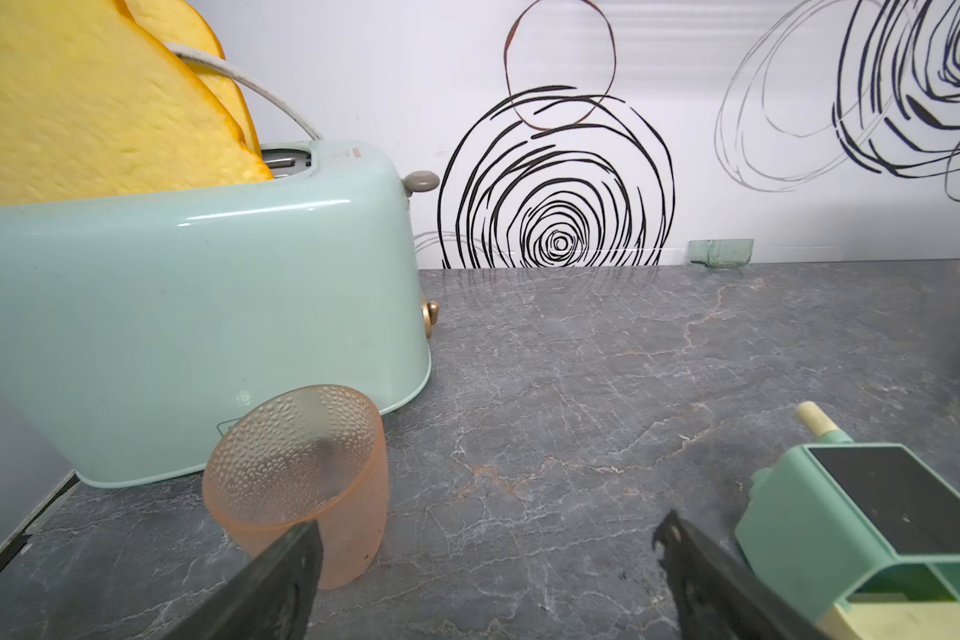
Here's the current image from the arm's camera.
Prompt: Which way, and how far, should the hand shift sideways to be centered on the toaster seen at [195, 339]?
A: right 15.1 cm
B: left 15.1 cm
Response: B

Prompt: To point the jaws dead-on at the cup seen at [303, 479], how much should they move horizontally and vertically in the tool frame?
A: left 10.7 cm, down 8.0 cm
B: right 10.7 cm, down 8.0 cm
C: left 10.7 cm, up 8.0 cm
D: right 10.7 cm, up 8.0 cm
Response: A

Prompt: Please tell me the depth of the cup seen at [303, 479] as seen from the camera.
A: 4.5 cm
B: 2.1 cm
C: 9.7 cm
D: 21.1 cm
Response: D

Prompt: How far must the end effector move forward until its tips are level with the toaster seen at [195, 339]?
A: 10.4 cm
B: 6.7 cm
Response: A

